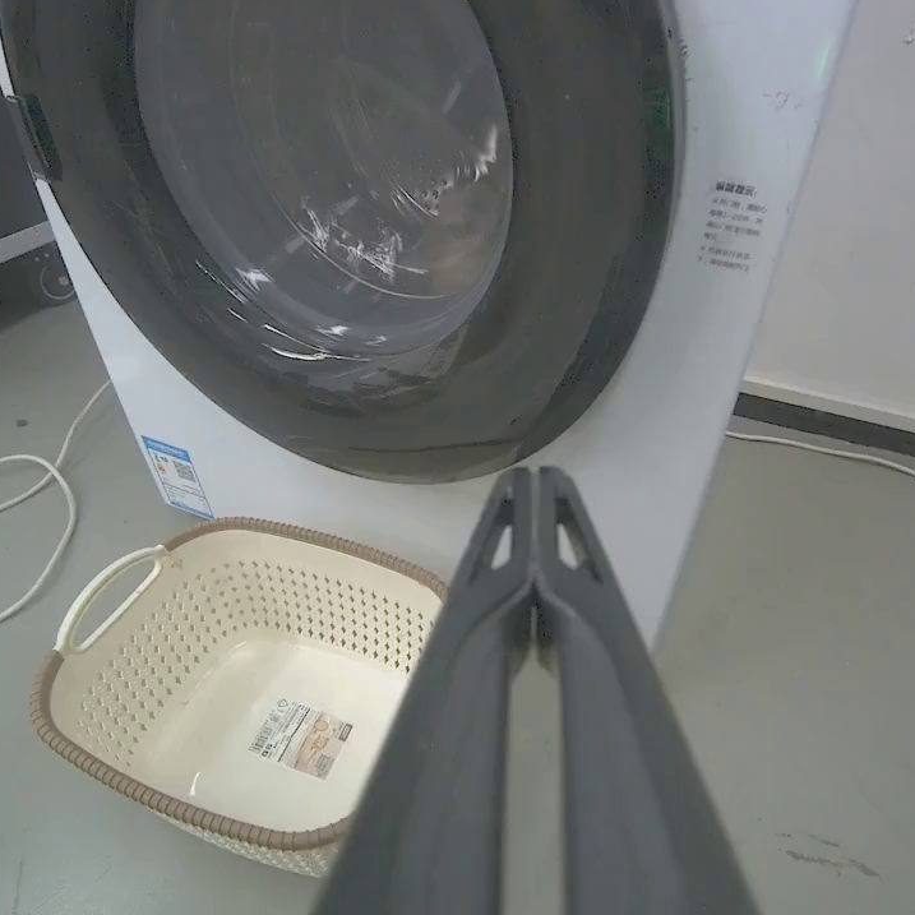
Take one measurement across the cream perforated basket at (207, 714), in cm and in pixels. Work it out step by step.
Actual size ≈ 25.7 cm
Edge pixels: (164, 817), (288, 526)
Apparent size = √((288 − 164)² + (817 − 526)²) = 316 px
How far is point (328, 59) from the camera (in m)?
0.416
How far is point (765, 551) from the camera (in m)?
0.804
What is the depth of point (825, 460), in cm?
95.3
